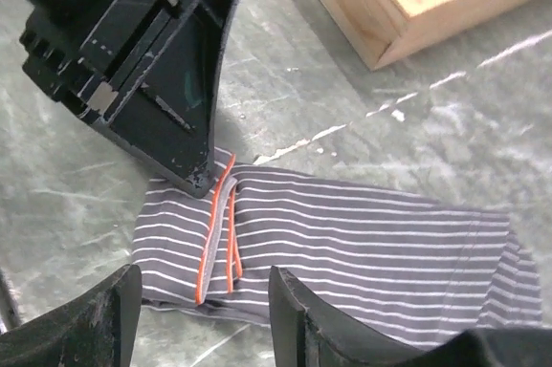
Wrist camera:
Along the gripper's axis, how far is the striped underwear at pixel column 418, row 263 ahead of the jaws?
5.3 cm
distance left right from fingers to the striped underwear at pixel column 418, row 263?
Right 11.7 cm
